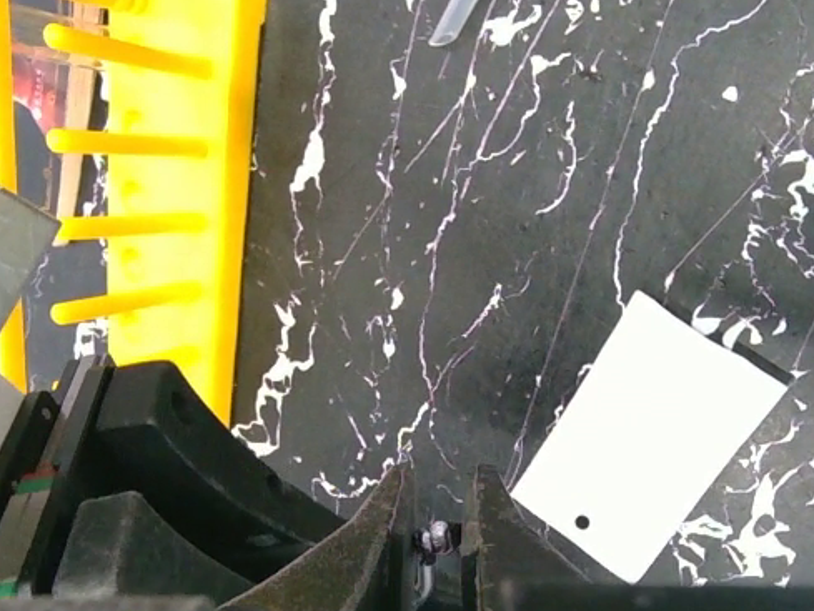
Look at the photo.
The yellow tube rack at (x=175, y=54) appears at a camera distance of 28.2 cm.
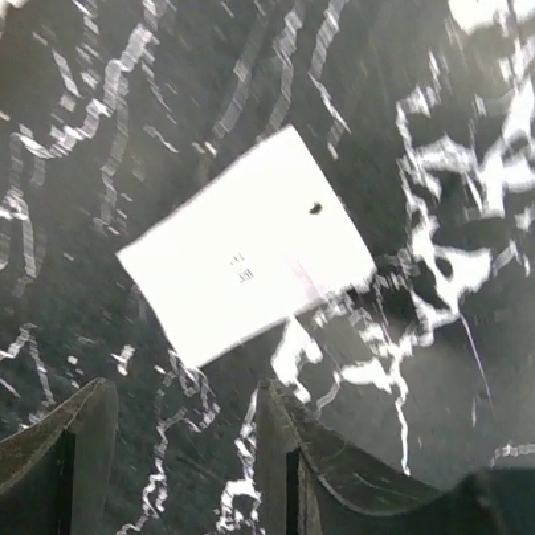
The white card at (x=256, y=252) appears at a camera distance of 22.7 cm.
